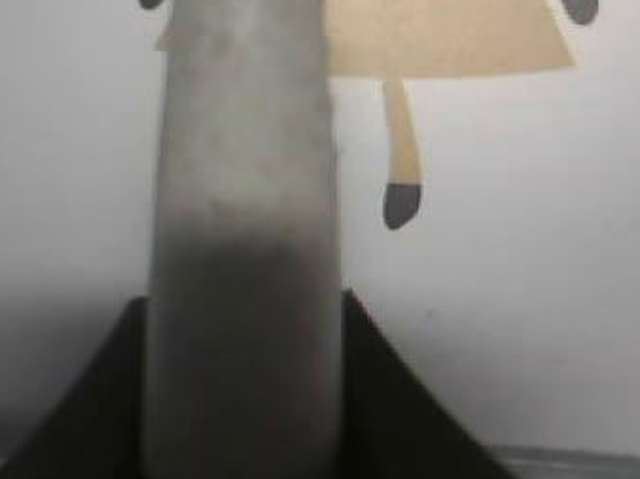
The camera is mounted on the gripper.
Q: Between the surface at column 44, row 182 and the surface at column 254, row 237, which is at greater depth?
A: Looks like the surface at column 44, row 182.
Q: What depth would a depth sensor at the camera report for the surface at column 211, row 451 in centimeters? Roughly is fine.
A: The camera is 9 cm from the surface at column 211, row 451.
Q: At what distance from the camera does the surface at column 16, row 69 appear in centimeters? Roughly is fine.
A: Estimated at 14 cm.
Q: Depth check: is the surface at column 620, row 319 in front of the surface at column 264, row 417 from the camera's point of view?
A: no
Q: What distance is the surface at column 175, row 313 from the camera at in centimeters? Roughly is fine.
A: It's 9 cm away.
